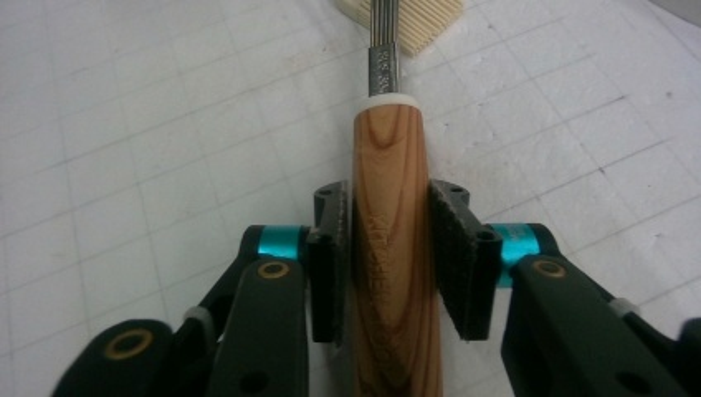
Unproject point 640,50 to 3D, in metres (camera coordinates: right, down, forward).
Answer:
(0.106, -0.054, 0.130)

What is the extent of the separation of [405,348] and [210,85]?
11.6cm

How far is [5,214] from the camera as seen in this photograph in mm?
125

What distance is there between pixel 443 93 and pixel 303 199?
2.48 inches

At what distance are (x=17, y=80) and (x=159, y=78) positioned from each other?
2.39 inches

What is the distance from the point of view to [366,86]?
133 mm

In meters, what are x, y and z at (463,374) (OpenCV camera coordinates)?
(0.031, 0.048, 0.098)

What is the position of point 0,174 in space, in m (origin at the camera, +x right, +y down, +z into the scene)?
(-0.128, -0.008, 0.131)

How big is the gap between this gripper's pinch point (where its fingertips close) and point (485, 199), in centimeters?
3.5

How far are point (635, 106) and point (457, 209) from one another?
9.5 centimetres

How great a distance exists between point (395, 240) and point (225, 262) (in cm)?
5.7

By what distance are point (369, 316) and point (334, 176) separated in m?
0.05

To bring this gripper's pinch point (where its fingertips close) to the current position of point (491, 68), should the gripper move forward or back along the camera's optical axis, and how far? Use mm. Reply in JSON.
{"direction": "forward", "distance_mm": 19}

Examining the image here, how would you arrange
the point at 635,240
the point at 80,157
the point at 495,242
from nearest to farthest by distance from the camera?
the point at 495,242
the point at 635,240
the point at 80,157

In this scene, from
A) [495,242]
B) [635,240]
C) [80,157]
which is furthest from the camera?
[80,157]

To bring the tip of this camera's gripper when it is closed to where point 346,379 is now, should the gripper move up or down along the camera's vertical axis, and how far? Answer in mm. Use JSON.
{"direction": "down", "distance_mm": 44}

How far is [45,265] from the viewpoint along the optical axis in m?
0.12

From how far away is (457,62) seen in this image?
13.4 centimetres

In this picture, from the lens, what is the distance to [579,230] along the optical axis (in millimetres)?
109

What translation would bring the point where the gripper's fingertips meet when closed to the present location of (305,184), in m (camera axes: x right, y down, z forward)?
(-0.024, -0.011, 0.008)

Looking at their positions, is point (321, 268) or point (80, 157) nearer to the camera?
point (321, 268)

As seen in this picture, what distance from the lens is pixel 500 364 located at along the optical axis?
9.8 centimetres

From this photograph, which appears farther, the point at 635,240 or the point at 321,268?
the point at 635,240

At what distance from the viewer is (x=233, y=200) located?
120mm

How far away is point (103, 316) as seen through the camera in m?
0.11

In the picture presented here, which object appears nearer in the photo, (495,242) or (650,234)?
(495,242)

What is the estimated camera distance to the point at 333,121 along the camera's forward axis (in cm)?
12.8
